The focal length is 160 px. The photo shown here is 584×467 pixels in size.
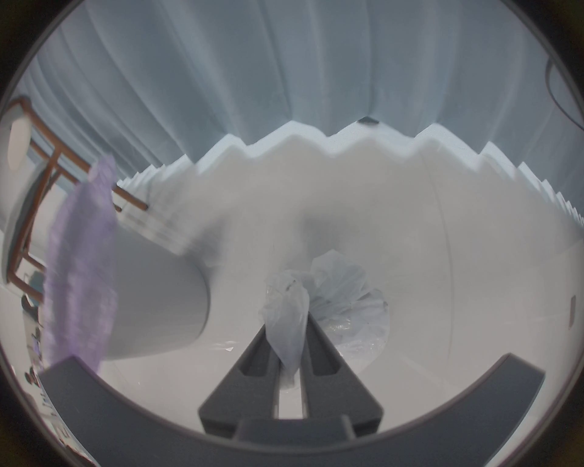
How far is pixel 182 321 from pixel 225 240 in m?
0.162

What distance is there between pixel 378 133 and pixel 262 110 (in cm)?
29.5

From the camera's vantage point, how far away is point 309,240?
25.6 cm

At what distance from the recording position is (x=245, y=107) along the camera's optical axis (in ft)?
0.933

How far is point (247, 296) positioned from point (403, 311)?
0.783 feet

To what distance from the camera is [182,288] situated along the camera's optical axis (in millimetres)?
197

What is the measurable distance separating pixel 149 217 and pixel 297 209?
0.511m

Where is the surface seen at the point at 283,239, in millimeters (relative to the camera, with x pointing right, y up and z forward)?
(-14, -10, 267)

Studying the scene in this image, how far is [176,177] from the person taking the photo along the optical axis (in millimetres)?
454

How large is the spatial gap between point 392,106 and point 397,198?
0.674ft

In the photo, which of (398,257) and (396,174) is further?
(396,174)

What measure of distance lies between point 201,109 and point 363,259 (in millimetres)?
521

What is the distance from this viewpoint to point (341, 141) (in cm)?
34.4

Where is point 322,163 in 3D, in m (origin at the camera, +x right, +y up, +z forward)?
(0.067, 0.153, 0.322)

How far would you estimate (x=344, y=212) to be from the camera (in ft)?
0.864

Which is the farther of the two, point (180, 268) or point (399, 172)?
point (399, 172)

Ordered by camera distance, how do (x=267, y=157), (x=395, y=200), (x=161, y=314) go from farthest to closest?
(x=267, y=157)
(x=395, y=200)
(x=161, y=314)

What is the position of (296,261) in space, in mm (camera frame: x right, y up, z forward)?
(8, -45, 246)

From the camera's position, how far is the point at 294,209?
288mm

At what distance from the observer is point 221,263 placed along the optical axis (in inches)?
10.79

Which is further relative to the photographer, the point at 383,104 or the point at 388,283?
the point at 383,104

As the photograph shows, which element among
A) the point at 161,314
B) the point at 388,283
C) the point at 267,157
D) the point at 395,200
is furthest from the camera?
the point at 267,157

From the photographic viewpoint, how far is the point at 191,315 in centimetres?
20.1
